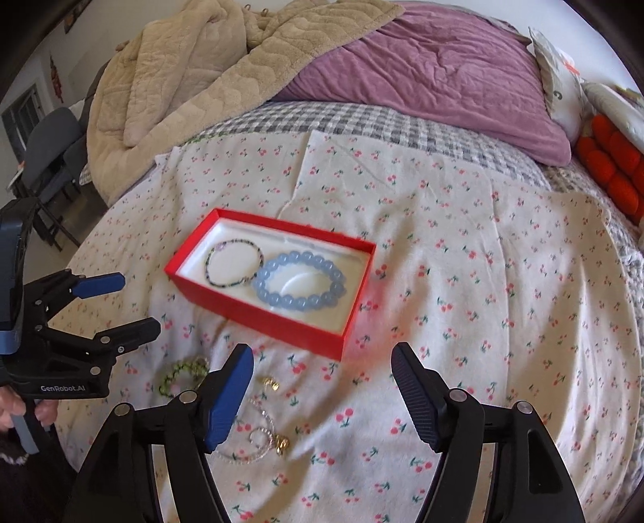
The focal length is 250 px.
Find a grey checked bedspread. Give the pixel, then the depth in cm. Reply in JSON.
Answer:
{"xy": [362, 121], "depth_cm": 37.0}

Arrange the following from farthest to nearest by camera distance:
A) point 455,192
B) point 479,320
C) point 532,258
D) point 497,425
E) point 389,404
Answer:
point 455,192 > point 532,258 > point 479,320 > point 389,404 > point 497,425

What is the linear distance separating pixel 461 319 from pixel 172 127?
682 mm

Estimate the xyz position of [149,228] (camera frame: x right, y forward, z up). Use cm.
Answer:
(-27.2, 31.4, 8.6)

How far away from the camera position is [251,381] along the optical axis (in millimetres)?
198

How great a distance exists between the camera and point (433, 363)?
193 mm

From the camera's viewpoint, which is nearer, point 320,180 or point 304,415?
point 304,415

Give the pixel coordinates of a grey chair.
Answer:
(44,161)

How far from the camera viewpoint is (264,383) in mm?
196

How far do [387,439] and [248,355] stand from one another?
138 mm

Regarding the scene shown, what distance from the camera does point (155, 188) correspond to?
41.4 centimetres

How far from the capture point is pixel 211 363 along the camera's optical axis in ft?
0.667

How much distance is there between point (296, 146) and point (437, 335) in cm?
32.7

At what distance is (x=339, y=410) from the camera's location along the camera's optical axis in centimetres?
17.4

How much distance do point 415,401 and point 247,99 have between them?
2.068ft

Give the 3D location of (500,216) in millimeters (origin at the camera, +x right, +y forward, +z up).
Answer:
(245, 270, 92)

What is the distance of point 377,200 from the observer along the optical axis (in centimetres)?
30.5

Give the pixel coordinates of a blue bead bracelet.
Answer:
(300, 280)

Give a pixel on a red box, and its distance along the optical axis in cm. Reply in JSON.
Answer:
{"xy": [258, 312], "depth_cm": 17.9}

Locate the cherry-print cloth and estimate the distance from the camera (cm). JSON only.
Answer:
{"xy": [483, 282], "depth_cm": 22.8}

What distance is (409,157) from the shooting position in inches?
12.48

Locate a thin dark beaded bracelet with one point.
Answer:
[234, 264]
